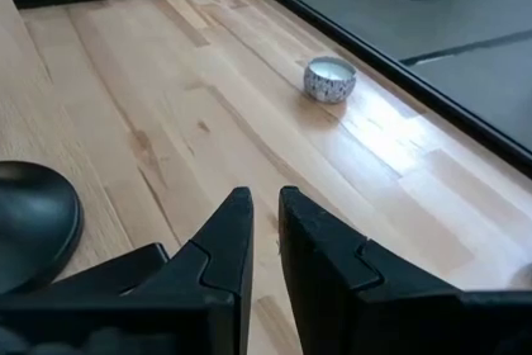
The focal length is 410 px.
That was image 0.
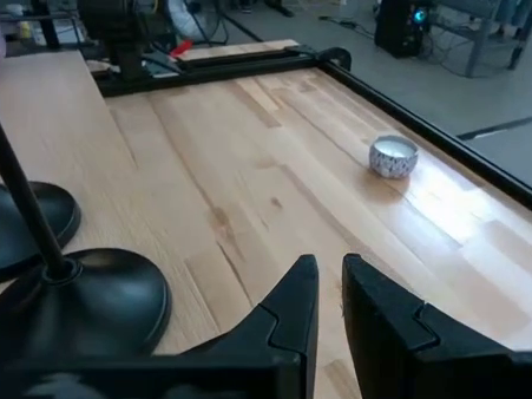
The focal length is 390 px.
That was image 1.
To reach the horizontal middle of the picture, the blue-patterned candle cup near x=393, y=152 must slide left.
